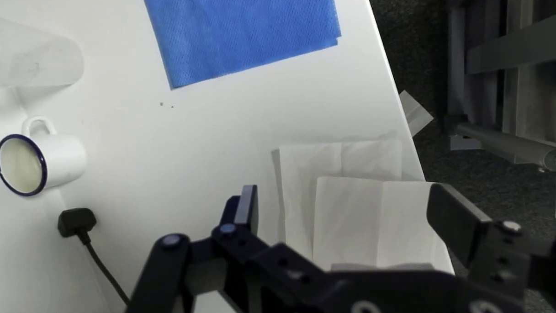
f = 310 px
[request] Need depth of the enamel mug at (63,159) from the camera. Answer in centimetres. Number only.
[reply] 46.9
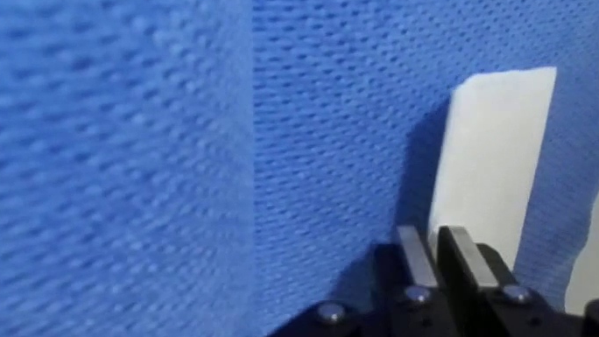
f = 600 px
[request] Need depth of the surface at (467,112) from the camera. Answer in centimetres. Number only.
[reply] 17.3
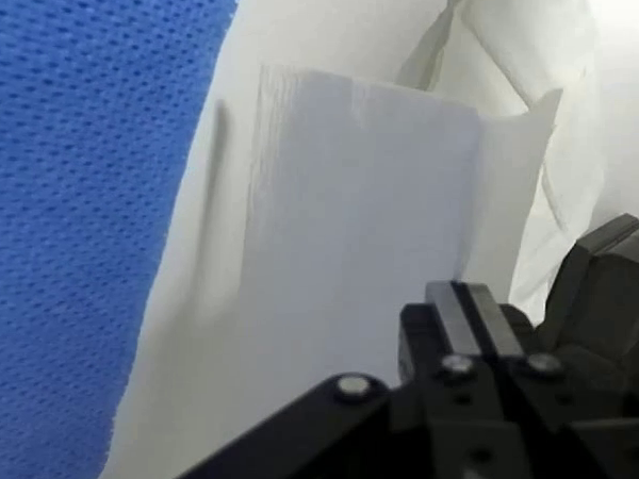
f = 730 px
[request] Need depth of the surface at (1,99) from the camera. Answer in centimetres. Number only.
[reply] 15.6
